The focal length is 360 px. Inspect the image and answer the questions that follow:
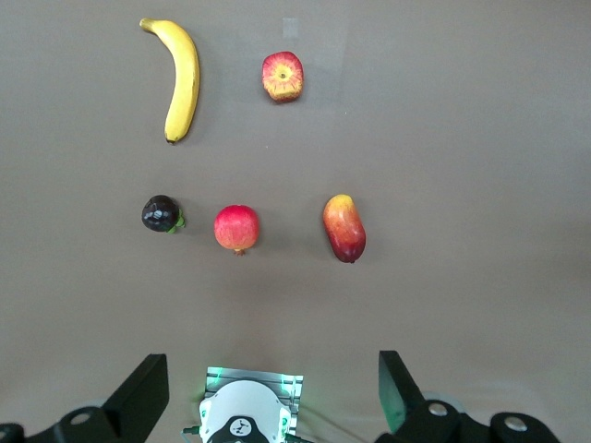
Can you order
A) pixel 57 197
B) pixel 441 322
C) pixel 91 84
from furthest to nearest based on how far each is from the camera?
pixel 441 322, pixel 57 197, pixel 91 84

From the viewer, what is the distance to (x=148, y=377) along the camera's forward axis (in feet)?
0.43

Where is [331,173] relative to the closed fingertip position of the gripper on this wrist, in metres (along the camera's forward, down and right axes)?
(0.465, -0.154, 0.069)

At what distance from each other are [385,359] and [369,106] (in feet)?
1.74

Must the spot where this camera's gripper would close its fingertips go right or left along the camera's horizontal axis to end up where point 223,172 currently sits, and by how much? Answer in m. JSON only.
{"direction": "left", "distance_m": 0.121}

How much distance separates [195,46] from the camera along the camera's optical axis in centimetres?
57.2

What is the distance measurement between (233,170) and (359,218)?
23.5cm

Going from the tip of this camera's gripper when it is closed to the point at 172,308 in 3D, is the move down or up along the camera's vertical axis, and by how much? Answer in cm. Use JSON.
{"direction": "down", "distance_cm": 9.9}

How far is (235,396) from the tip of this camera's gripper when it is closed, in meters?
0.61

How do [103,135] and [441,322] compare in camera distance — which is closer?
[103,135]

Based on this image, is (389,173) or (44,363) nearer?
(389,173)

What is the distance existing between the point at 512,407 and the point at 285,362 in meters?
0.51

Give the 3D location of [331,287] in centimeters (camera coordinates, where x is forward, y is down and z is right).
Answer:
(68.7, 11.9, 6.4)

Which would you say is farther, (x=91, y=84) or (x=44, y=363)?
(x=44, y=363)

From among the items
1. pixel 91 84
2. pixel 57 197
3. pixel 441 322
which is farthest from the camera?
pixel 441 322

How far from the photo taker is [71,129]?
0.60 metres

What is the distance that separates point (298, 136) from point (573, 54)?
0.47 metres

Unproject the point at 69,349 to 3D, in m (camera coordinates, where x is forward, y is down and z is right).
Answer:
(0.713, 0.249, -0.460)

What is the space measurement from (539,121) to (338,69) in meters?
0.36

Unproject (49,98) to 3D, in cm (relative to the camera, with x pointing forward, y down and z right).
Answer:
(58.8, -21.1, -41.3)

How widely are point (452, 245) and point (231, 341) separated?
1.533 ft

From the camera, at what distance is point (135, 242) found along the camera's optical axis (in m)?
0.66

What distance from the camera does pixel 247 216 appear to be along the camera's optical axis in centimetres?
59.5

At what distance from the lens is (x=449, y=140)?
2.027 ft

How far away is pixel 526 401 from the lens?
2.523ft

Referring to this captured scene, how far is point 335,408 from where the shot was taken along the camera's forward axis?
763 millimetres

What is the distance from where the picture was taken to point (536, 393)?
2.505 ft
